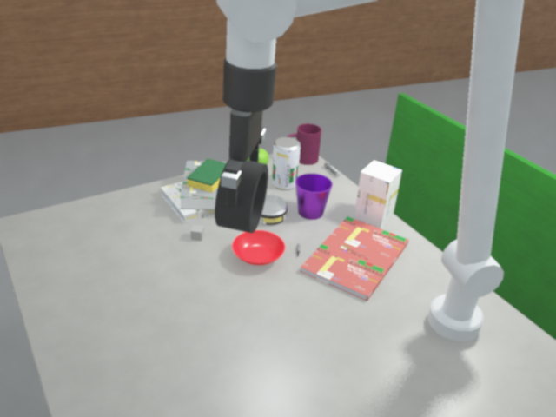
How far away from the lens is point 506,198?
4.845 feet

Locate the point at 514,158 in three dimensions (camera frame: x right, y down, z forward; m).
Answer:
(0.608, -0.128, 1.421)

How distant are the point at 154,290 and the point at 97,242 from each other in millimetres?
206

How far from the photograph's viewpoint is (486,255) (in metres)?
0.928

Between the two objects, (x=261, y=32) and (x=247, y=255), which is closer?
(x=261, y=32)

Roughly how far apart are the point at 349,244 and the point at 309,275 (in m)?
0.133

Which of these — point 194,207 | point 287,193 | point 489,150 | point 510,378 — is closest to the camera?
point 489,150

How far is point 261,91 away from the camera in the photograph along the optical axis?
2.111ft

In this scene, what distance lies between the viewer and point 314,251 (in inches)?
47.04

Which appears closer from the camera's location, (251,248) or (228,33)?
(228,33)

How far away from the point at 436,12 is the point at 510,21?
3879 mm

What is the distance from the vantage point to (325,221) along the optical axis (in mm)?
1312

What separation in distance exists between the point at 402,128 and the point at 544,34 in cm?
379.7

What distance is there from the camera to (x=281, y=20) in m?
0.591

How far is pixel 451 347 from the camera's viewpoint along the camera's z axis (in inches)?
39.63

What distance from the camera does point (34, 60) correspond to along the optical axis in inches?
130.04

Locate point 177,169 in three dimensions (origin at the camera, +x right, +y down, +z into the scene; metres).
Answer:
(-0.580, -0.224, 3.200)
